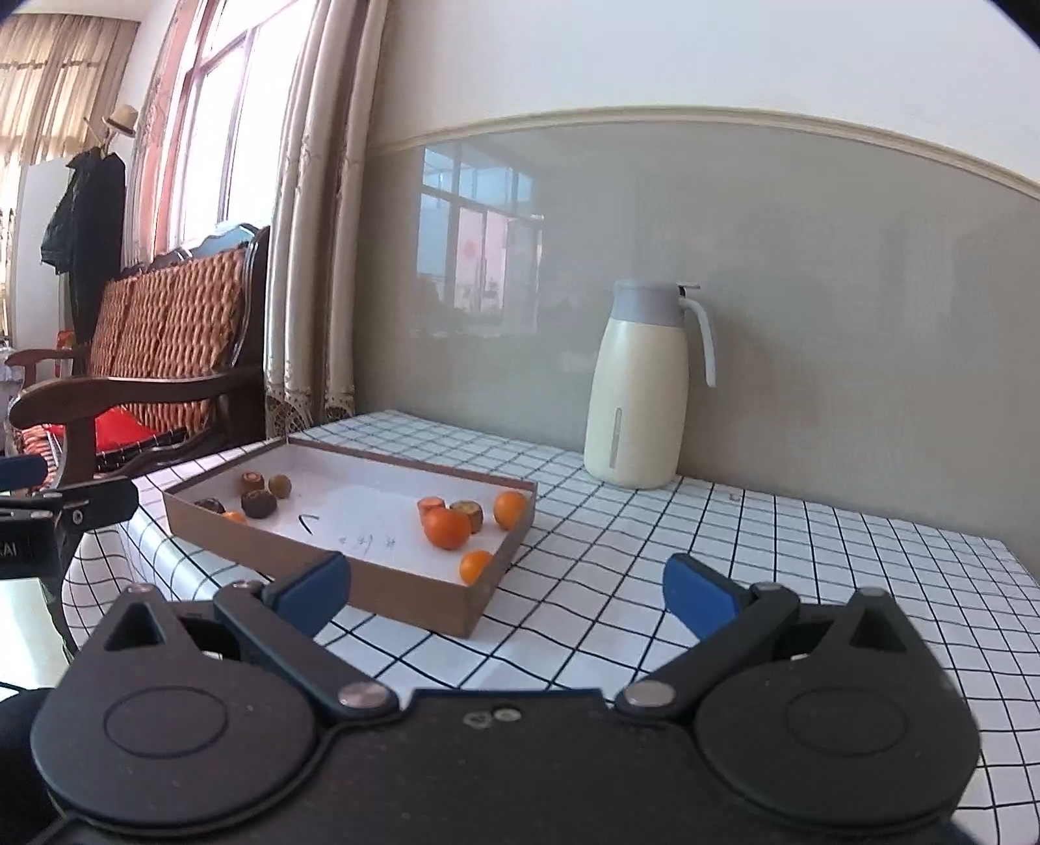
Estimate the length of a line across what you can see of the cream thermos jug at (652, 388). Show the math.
Physical size ≈ 26.9 cm
Edges: (638, 489), (668, 281)
Apparent size = √((668 − 638)² + (489 − 281)²) = 210 px
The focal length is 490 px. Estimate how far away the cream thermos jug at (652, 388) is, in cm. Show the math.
Depth = focal length × physical size ÷ apparent size = 490 × 26.9 ÷ 210 = 62.8 cm
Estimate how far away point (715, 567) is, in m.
0.435
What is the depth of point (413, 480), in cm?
53.6
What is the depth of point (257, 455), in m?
0.523
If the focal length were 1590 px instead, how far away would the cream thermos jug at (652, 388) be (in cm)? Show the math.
Depth = focal length × physical size ÷ apparent size = 1590 × 26.9 ÷ 210 = 203.7 cm
